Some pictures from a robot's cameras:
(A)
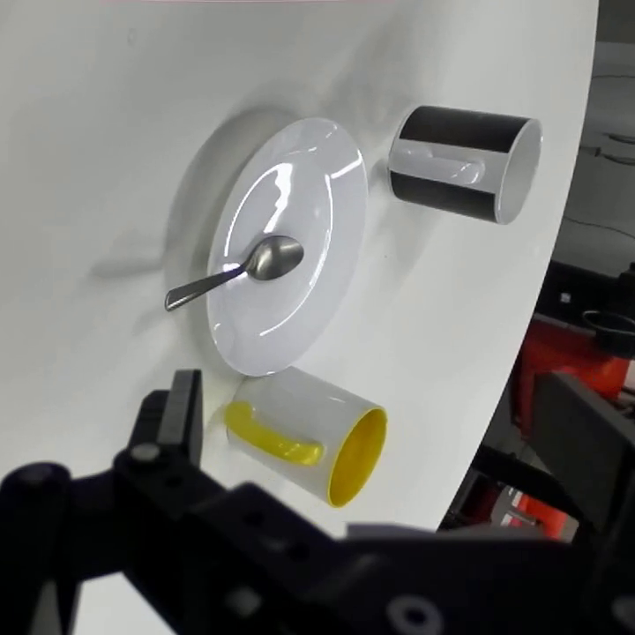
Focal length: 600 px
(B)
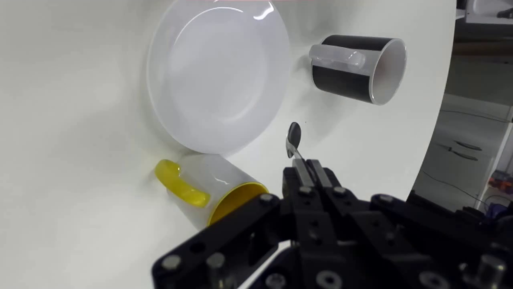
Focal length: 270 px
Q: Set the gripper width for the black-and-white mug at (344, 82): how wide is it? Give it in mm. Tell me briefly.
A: Looks like 85 millimetres.
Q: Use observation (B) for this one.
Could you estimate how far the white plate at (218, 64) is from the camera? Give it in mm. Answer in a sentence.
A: It's roughly 309 millimetres from the lens.
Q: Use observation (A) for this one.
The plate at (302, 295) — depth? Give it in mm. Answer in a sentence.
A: It's 485 millimetres away.
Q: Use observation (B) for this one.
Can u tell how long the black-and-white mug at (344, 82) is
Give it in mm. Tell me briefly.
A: Roughly 132 millimetres at its longest.
